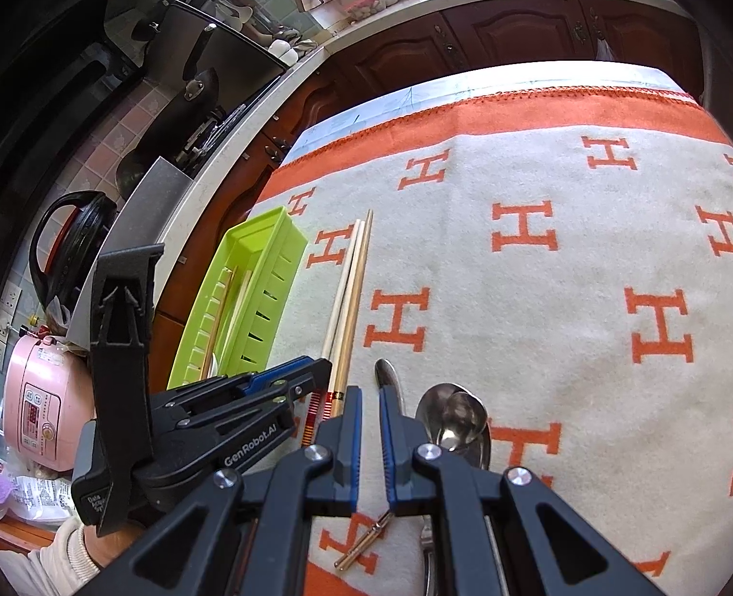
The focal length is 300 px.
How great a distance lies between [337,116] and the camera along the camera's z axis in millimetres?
468

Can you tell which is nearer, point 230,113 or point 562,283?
point 562,283

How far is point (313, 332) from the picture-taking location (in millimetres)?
236

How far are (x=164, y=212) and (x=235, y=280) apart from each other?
243 millimetres

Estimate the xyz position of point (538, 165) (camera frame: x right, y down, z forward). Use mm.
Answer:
(137, -109, 190)

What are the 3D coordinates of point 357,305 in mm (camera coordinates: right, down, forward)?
(-7, 5, 223)

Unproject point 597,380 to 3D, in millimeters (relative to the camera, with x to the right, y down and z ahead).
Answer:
(120, 40, 113)

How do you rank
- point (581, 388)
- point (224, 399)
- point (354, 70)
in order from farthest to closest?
point (354, 70), point (224, 399), point (581, 388)

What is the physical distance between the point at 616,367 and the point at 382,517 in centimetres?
15.6

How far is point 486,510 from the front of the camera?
0.197 feet

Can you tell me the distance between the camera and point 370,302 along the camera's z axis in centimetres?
21.9

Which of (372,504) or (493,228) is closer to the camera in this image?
(372,504)

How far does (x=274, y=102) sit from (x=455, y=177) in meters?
0.51

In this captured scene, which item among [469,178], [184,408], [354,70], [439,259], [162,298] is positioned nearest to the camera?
[184,408]

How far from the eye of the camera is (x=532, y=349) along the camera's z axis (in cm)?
14.2

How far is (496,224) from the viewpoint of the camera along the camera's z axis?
0.19 m

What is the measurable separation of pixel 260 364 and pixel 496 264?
0.21 metres

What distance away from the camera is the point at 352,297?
0.23 metres

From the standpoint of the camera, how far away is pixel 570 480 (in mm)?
98

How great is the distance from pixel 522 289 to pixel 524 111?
0.21 meters

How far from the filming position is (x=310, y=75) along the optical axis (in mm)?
600

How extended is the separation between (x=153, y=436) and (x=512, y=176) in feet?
0.94

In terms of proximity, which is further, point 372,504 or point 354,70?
point 354,70
